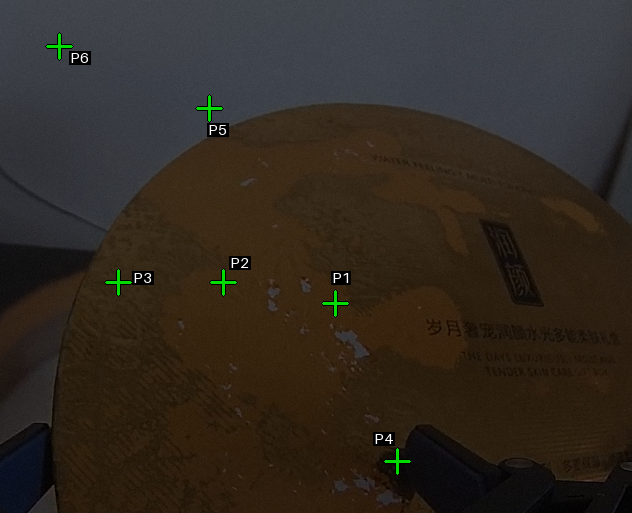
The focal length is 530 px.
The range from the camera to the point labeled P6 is 0.436 m.
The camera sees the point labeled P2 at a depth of 0.158 m.
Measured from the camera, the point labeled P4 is 0.142 m away.
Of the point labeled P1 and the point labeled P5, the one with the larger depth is the point labeled P5.
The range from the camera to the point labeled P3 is 0.145 m.
